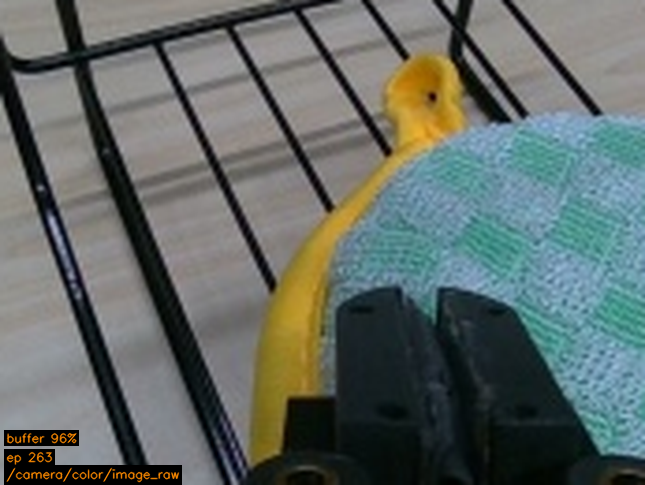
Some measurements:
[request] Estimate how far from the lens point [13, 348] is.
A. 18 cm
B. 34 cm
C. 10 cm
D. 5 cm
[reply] A
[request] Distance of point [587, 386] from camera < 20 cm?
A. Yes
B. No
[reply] A
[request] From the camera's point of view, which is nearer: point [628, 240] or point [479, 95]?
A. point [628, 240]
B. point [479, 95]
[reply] A
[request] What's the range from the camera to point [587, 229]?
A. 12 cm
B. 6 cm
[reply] A
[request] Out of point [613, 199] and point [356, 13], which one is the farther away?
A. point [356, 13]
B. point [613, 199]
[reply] A
